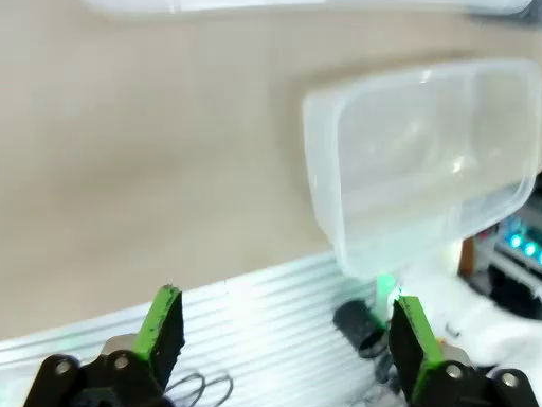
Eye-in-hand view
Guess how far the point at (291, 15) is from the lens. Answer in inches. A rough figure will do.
Roughly 14in from the viewpoint.
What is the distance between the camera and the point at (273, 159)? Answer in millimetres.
Roughly 417mm from the viewpoint.
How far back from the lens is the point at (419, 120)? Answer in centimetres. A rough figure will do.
Somewhere near 47cm.
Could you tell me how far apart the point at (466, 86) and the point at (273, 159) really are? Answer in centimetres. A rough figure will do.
Straight line: 31cm.
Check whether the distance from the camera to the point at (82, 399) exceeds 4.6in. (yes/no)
No.
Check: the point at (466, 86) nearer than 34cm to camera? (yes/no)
No.
